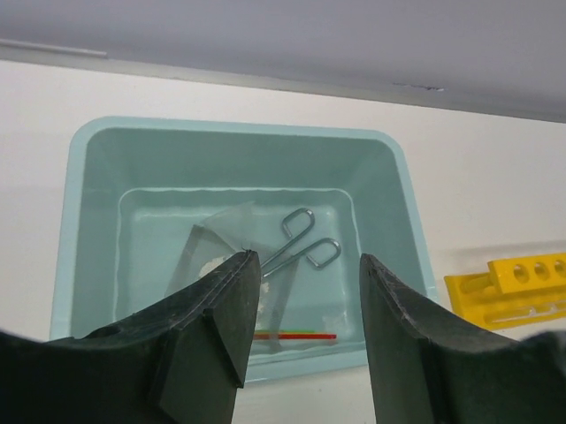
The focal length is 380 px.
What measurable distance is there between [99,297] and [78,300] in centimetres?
5.2

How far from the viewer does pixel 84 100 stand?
486mm

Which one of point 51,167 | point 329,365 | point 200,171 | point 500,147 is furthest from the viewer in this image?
point 500,147

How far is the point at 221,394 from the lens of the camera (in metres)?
0.097

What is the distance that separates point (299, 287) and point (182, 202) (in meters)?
0.163

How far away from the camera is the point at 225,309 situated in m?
0.101

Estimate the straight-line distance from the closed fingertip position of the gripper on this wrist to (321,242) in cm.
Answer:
32.3

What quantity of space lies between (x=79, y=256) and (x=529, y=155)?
0.666m

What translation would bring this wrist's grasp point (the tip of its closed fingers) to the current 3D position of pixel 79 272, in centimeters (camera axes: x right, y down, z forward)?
(-15.2, 2.4, 13.4)

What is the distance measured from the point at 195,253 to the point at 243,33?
295 mm

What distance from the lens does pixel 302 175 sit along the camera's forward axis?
0.425 meters

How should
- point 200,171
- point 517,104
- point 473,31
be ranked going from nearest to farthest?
point 200,171
point 473,31
point 517,104

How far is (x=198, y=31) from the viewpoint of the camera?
0.504 meters

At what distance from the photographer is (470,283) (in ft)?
1.519

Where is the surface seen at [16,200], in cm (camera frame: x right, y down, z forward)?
(-27.7, -1.1, 42.5)

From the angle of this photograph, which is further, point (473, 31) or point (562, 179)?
point (562, 179)

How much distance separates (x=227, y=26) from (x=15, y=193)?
1.020 feet

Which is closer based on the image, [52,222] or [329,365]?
[329,365]

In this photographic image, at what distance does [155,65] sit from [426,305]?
1.762 feet

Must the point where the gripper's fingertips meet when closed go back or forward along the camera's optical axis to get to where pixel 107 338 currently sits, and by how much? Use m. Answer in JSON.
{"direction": "back", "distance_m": 0.080}

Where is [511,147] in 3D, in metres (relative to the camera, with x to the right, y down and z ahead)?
(0.387, -0.110, 0.613)

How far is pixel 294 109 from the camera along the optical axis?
0.547 m

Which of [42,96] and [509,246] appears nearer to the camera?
[42,96]

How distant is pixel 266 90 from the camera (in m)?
0.550

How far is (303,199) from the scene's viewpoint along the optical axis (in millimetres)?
469

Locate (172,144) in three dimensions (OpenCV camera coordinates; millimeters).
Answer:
(-97, -60, 350)

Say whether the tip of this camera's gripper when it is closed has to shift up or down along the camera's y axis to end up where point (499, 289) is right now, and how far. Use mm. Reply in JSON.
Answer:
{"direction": "down", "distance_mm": 68}
